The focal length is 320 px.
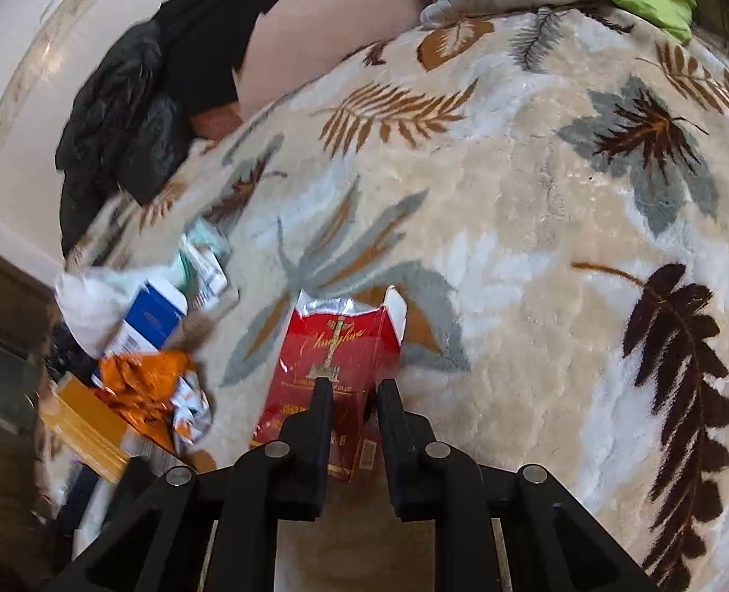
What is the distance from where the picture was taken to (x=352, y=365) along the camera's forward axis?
0.401 feet

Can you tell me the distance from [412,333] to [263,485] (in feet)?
0.340

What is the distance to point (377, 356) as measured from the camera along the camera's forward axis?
12.2cm

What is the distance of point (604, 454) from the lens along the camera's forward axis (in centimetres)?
8.5

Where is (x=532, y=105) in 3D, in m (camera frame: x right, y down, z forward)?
(0.122, -0.137, 0.177)

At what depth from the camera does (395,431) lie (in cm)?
8.3

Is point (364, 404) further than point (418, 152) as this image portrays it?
No

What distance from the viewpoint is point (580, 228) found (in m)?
0.131

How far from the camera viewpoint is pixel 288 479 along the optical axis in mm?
66

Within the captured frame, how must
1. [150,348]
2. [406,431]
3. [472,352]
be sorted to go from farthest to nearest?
[150,348] > [472,352] > [406,431]

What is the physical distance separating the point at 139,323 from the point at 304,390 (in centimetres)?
12.1

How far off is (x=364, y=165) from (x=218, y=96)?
1.260 ft

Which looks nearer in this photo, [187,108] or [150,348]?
[150,348]

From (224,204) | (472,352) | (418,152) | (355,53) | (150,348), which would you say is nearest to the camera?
(472,352)

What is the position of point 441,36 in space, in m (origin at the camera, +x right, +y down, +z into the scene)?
(0.103, -0.333, 0.303)

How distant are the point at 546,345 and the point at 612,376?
0.033 m

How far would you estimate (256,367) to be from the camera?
0.180m

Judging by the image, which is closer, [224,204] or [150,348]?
[150,348]

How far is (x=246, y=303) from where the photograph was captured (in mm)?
210

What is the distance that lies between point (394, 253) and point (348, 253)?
0.095ft

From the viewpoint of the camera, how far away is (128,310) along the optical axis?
15.8 cm

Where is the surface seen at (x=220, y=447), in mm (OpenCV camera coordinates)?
(-86, 91, 164)

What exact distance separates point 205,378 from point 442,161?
0.709ft
